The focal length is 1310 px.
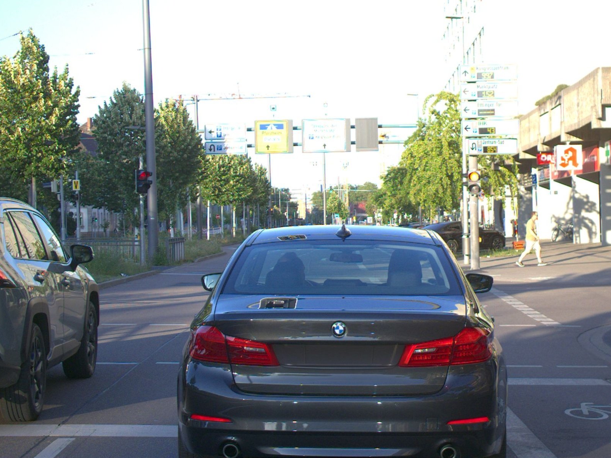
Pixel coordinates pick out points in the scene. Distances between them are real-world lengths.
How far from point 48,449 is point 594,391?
17.2 ft

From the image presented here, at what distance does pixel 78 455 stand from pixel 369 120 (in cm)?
6688

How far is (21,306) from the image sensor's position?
9102 millimetres

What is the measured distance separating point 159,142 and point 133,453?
120ft

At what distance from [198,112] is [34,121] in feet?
92.5

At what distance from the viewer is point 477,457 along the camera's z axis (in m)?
6.45

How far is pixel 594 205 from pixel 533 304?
1613 inches

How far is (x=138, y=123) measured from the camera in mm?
51066

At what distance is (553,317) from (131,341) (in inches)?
279

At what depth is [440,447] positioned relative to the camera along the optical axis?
6.42 meters

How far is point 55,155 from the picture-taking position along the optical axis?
113 ft

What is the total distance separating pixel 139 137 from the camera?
51.2 m

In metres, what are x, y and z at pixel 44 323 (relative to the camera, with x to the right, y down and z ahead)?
(-1.96, 0.71, 9.82)

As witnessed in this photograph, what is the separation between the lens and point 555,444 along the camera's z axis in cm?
886

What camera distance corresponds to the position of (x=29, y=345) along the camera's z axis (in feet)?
30.2

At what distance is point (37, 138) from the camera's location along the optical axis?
3398cm

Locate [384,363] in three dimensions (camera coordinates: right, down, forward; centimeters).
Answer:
(40, 67, 652)

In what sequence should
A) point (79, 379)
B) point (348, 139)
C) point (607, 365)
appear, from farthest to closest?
1. point (348, 139)
2. point (607, 365)
3. point (79, 379)

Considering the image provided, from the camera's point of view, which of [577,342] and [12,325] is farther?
[577,342]

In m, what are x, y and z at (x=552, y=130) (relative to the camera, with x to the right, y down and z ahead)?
(11.69, -4.65, 61.91)

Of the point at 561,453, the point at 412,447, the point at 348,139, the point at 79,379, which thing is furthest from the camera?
the point at 348,139

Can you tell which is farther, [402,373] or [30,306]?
[30,306]
